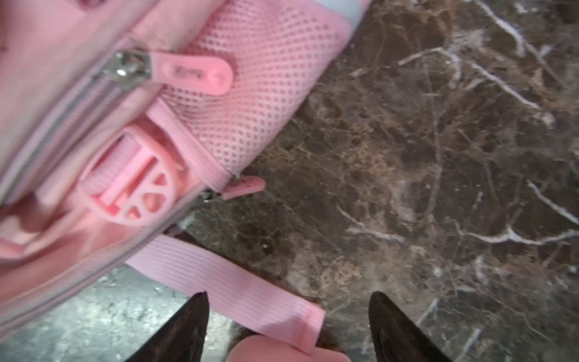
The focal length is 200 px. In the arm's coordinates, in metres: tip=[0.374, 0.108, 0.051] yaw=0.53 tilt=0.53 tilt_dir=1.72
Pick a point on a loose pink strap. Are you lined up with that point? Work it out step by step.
Loose pink strap: at (225, 279)
Where the gripper would land: (272, 272)
Gap right in the image ~ -0.029 m
Gap up in the image ~ 0.000 m
Image right, in the arm's axes = (cos(yaw), sin(yaw)) = (cos(0.53), sin(0.53)) = (0.863, 0.506)
Image up, in the arm's axes = (-sin(yaw), cos(yaw)) = (-0.506, 0.863)
Move = gap right * image right + gap up * image up = -0.029 * (0.863, 0.506) + 0.000 * (-0.506, 0.863) = (-0.025, -0.015) m
Goal = tip + move = (0.374, 0.108) + (-0.025, -0.015) = (0.349, 0.093) m
Distance to move = sqrt((-0.025)**2 + (-0.015)**2) = 0.029 m
Lined up (within 0.02 m)? 0.029 >= 0.02, so no
